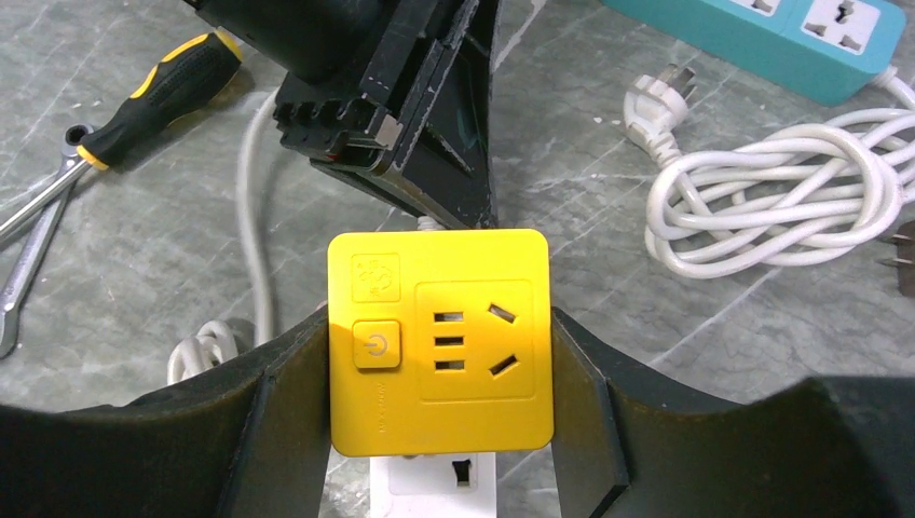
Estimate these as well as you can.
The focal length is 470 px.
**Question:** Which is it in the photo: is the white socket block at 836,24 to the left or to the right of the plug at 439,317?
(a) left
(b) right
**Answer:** (b) right

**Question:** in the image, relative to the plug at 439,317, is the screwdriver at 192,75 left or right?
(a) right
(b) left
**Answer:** (b) left

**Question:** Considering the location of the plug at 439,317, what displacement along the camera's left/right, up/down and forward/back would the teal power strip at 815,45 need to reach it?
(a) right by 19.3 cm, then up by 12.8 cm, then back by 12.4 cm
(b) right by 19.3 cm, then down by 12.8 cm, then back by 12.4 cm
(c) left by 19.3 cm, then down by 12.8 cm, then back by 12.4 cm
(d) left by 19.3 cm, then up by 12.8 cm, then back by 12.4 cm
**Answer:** (c) left by 19.3 cm, then down by 12.8 cm, then back by 12.4 cm

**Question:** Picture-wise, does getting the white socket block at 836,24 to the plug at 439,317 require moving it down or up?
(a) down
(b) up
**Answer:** (a) down

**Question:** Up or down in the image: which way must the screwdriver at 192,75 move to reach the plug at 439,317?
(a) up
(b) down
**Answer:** (b) down

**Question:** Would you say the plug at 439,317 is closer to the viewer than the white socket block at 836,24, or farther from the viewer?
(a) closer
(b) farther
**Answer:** (a) closer

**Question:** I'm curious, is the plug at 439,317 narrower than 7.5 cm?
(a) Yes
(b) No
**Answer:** (a) Yes

